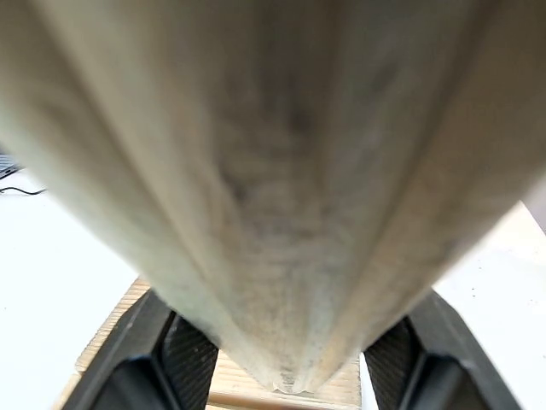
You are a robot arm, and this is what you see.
Please verify whether the lens is less than 60 cm from the spot at (9, 313). yep
Pick the nearer of the spot at (280, 365) and the spot at (29, 116). the spot at (29, 116)
Is the spot at (453, 179) nearer the camera than the spot at (495, 338), or is it the reverse? the spot at (453, 179)
From where this photo was taken, how far away is the spot at (12, 84)? (Unit: centimetres) 3.4 cm
The spot at (495, 338) and the spot at (453, 179): distance? (Unit: centimetres) 27.2 cm
What's the camera's distance to the spot at (365, 161)? (Unit: centimetres) 3.5 cm
What is the true 3D distance from the spot at (280, 365) to the spot at (12, 84)? (Unit: centimetres) 8.2 cm
